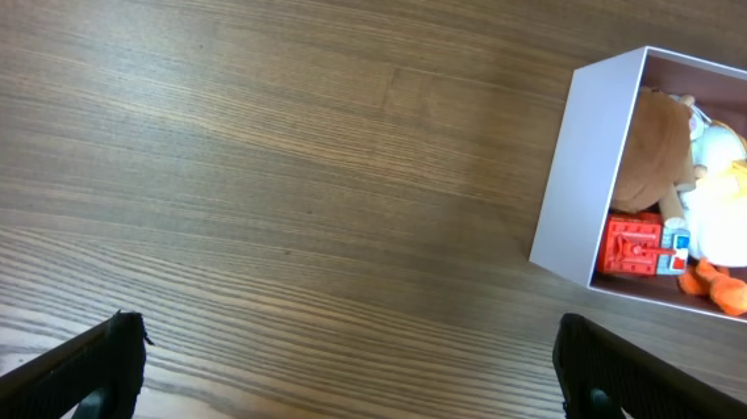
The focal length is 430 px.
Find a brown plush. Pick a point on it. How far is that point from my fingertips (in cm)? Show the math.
Where the fingertips would meet: pixel (349, 334), depth ≈ 9.5 cm
Brown plush: pixel (655, 158), depth ≈ 33.1 cm
Forward = object depth − fingertip depth = 33.1 − 9.5 = 23.6 cm
Right of the fingertips ≈ 23.7 cm
Down from the fingertips ≈ -5.4 cm
Distance = √(forward² + right² + down²) = √(23.6² + 23.7² + (-5.4)²) = 33.9 cm
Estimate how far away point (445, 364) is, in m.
0.417
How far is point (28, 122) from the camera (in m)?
0.375
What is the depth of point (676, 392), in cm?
6.2
